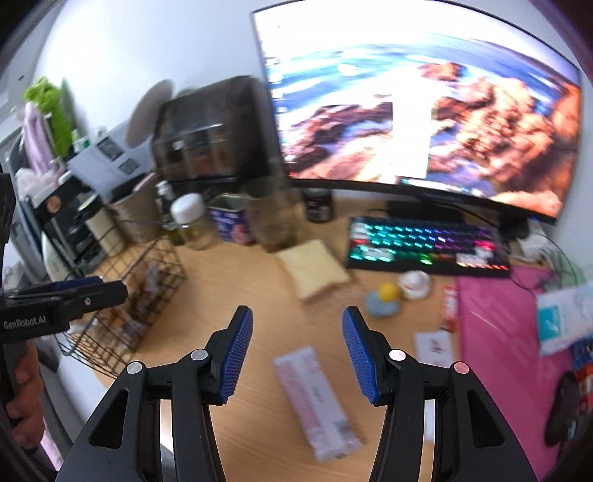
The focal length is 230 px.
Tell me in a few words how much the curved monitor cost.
Can't tell from the photo.
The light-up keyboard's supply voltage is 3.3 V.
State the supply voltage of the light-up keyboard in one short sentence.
The light-up keyboard's supply voltage is 3.3 V.
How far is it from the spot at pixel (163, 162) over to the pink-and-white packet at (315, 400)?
Estimated: 57.9cm.
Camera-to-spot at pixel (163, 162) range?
Estimated at 47.0cm.
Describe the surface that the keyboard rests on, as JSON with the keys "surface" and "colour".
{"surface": "desk with a wood-look top", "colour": "light brown"}
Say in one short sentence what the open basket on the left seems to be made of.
It seems to be made of thin metal wire.
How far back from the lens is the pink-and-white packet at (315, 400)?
21.7cm.
